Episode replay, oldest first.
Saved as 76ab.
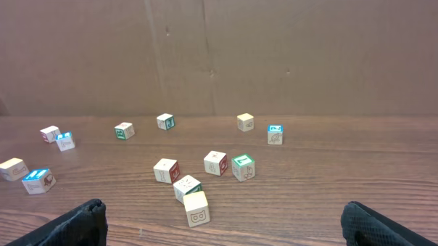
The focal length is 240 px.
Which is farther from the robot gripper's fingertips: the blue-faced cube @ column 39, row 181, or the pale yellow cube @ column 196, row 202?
blue-faced cube
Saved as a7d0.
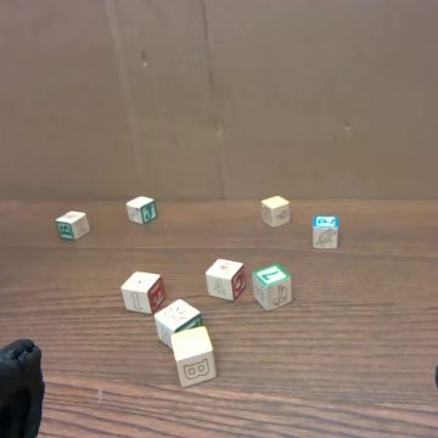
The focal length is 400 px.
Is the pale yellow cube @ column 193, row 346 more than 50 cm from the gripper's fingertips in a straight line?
no
